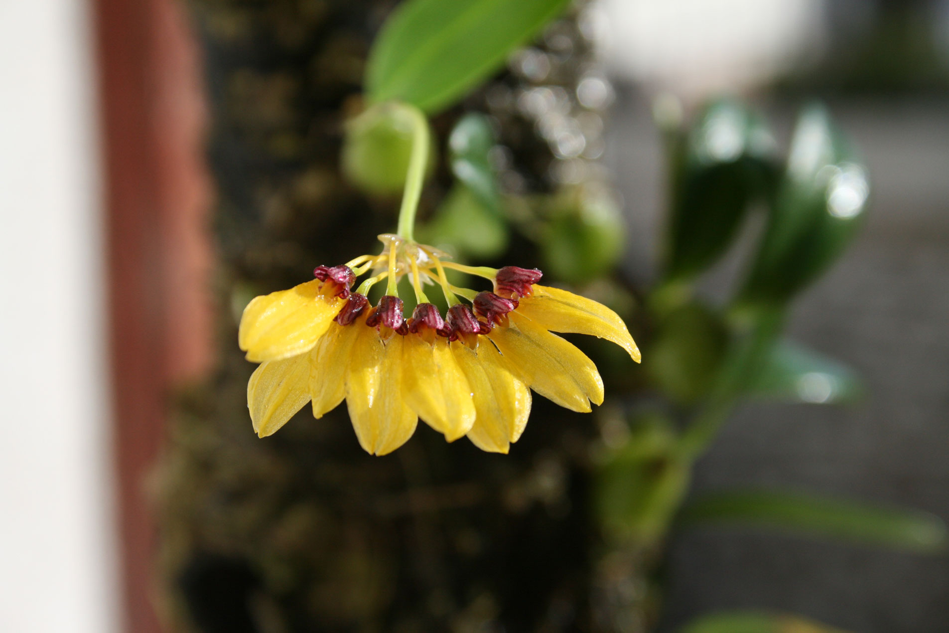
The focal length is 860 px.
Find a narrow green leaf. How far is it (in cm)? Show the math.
Position in the image: (809, 212)
Endpoints: (775, 301), (838, 130)
Size in the image = √((838 − 775)² + (301 − 130)²) = 182 px
Physical size ≈ 2.4 cm
Distance = focal length × physical size ÷ size in the image = 860 × 2.4 ÷ 182 = 11.3 cm
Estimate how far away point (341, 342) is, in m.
0.069
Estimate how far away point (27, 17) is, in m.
0.161
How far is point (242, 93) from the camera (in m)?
0.123
